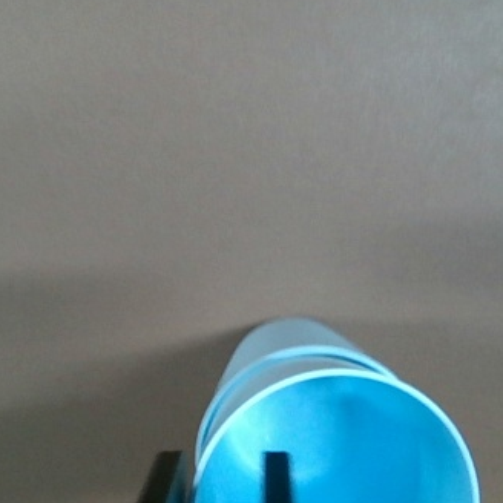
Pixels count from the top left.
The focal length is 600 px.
The cup at (381, 460) is positioned to the gripper's right.
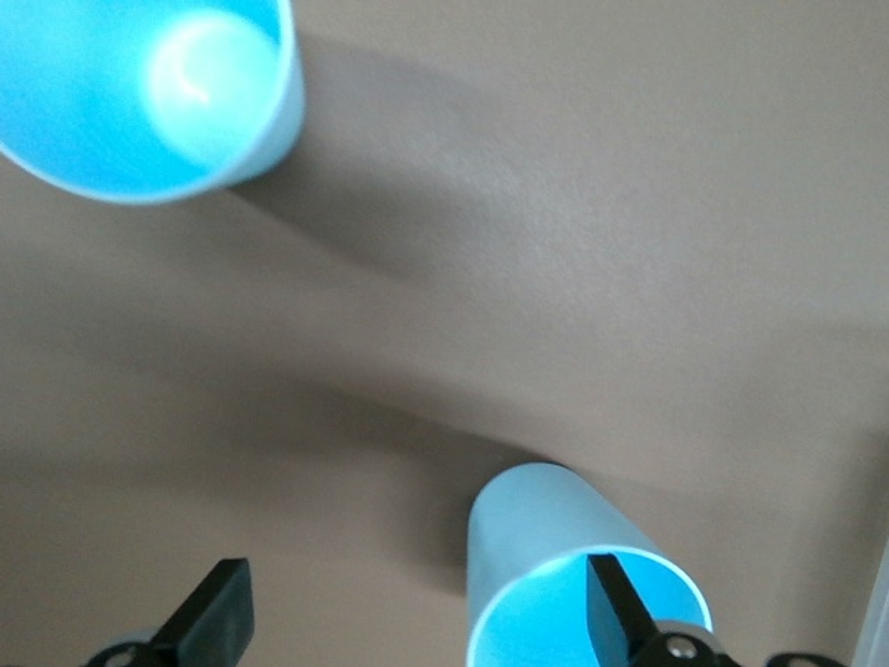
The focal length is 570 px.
The cup at (537, 521) is positioned to the gripper's right.
